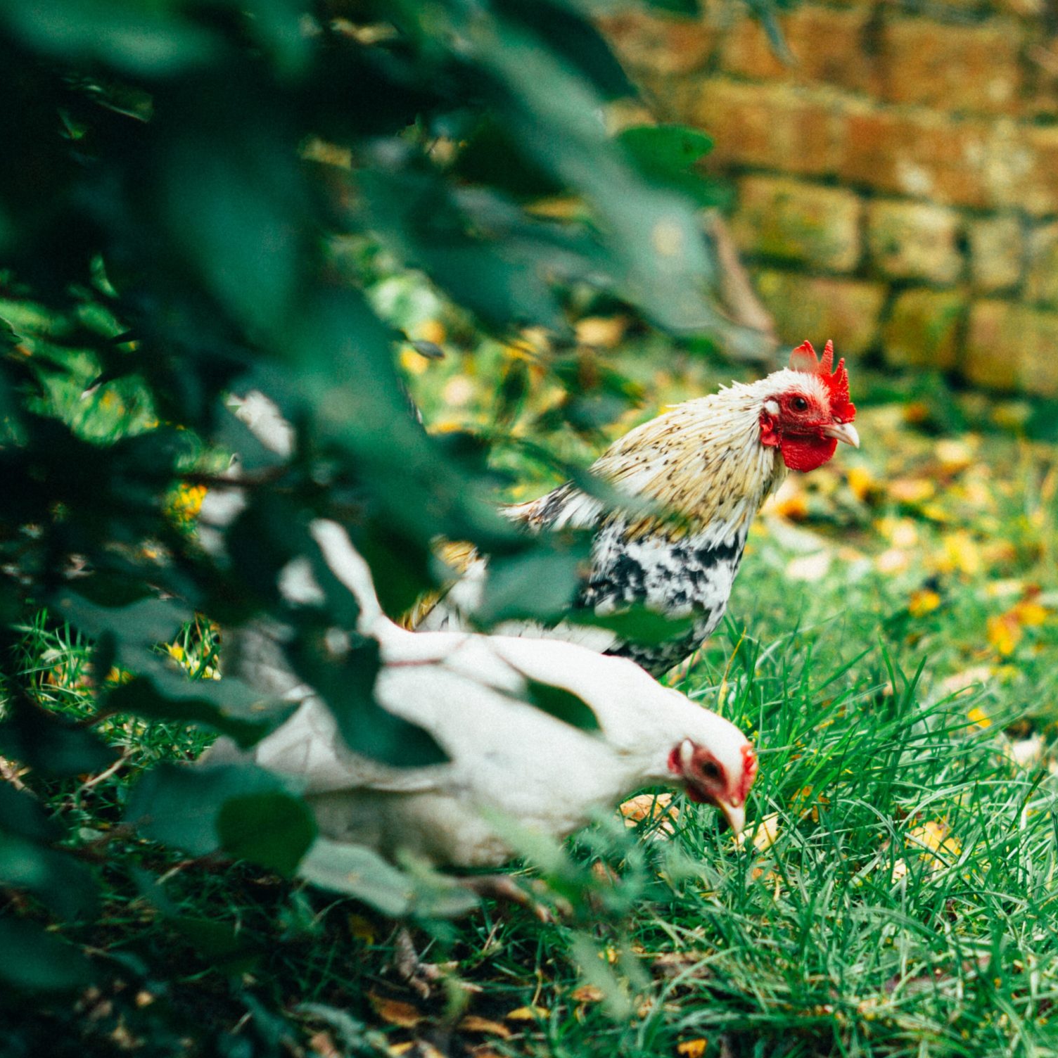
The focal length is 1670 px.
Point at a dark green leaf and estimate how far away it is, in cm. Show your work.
Location: (200, 802)
Edges: (128, 815), (283, 786)
Apparent size = sqrt((283 - 128)**2 + (815 - 786)**2) = 158 px
Real size ~ 7.2 cm
Distance from the camera = focal length * real size / apparent size = 1670 * 7.2 / 158 = 76.1 cm
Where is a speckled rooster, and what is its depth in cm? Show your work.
Location: (688, 501)
Edges: (421, 627), (843, 379)
Apparent size = sqrt((843 - 421)**2 + (627 - 379)**2) = 489 px
Real size ~ 32.7 cm
Distance from the camera = focal length * real size / apparent size = 1670 * 32.7 / 489 = 111.7 cm
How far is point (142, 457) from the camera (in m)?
0.736
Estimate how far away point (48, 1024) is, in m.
0.800
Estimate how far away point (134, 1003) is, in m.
0.817
